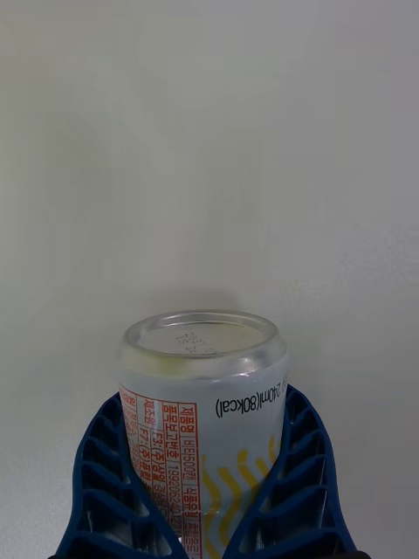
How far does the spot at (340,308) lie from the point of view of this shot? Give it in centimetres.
Around 14.5 cm.
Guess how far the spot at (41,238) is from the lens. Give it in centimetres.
About 14.7 cm from the camera.
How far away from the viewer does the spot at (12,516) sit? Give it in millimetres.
Approximately 155 mm.
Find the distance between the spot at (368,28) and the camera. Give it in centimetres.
Around 13.8 cm.
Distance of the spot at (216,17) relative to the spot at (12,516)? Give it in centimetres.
It's about 23.5 cm.
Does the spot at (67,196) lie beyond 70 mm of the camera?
Yes
